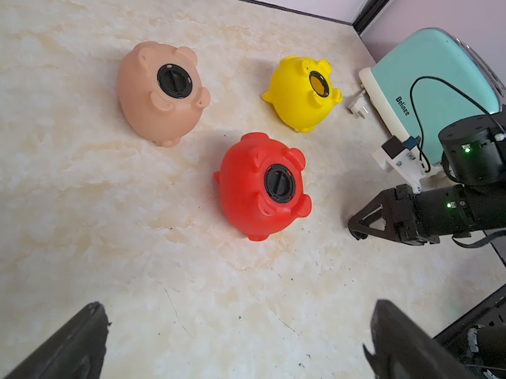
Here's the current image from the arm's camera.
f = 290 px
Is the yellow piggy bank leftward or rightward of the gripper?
Right
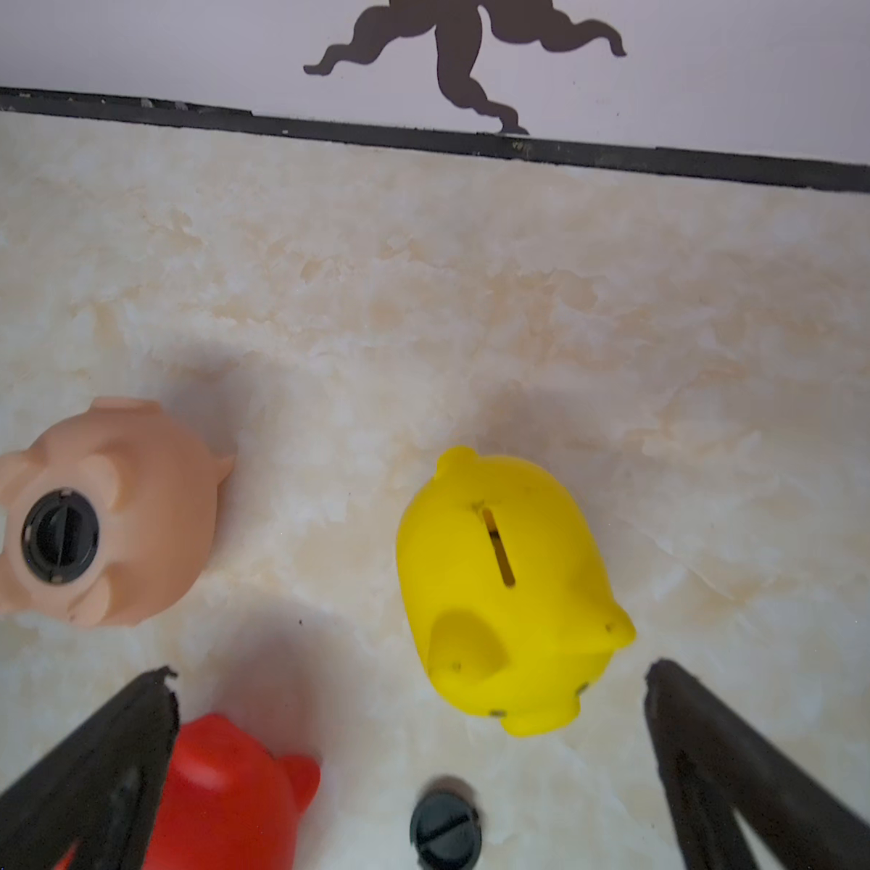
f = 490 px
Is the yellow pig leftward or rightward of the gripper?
Right
